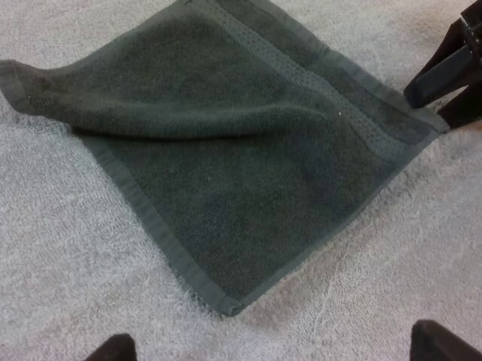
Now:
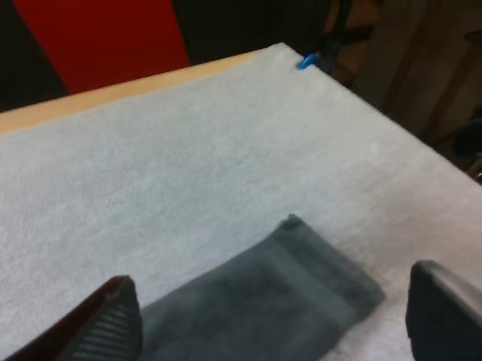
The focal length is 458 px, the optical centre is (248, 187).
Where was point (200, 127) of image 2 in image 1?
out of view
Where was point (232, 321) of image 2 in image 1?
[218, 85]
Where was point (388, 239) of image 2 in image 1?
[407, 14]
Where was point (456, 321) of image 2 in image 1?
on the gripper
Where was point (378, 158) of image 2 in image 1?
out of view
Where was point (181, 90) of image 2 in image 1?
out of view
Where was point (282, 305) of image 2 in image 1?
[277, 74]
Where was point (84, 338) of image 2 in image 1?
on the gripper
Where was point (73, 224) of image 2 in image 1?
out of view
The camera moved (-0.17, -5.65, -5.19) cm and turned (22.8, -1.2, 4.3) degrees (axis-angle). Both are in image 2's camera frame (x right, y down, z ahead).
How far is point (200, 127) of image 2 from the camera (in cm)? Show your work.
In image 1: out of view, so can't triangulate
Estimated depth ≈ 64.5 cm
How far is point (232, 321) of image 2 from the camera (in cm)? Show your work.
In image 1: (218, 85)
Lens distortion: small
Without the rotation = (218, 85) rotated by (-22.8, 1.2, -4.3) degrees = (227, 272)
Shift in y = 272 − 321 = -49 px
Pixels from centre = 272 − 187 = 85 px
Depth = (focal length × move down − pixels from centre × move ahead) / shift = (458 × (-5.65) − 85 × (-5.19)) / (-49) = (-2587.7 − (-441.15)) / (-49) = -2146.55 / (-49) = 43.8 cm
